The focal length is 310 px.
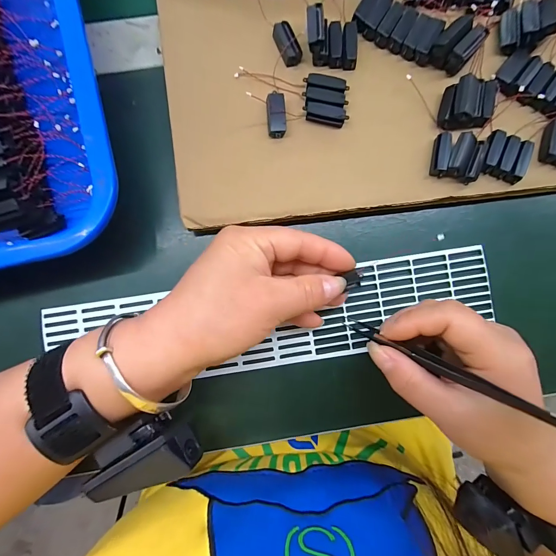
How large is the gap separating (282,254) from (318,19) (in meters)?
0.163

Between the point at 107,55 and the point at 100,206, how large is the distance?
5.59 inches

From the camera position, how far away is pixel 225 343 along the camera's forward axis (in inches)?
6.08

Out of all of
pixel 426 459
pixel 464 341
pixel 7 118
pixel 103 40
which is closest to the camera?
pixel 464 341

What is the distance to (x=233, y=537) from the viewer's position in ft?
0.545

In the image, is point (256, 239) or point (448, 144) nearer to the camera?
point (256, 239)

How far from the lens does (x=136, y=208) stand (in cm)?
23.5

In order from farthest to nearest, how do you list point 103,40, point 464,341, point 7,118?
point 103,40 → point 7,118 → point 464,341

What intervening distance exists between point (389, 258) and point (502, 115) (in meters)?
0.130

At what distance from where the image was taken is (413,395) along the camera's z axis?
0.176 metres

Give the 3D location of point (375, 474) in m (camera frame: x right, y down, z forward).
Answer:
(0.067, 0.137, 0.212)

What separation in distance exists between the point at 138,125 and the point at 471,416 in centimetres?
29.4

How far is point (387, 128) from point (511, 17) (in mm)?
119

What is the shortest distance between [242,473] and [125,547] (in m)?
0.076

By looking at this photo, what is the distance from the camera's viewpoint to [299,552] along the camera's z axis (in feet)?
0.541

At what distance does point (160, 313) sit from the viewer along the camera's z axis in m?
0.160

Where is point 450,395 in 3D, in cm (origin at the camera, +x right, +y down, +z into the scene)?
(9.5, 6.5, 16.8)

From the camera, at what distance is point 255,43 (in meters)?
0.220

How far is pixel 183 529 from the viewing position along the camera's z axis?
0.173 metres

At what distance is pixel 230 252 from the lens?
0.161 meters

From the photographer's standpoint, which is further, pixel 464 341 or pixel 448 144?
pixel 448 144

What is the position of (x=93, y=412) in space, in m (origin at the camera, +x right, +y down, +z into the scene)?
(-0.093, 0.068, 0.154)
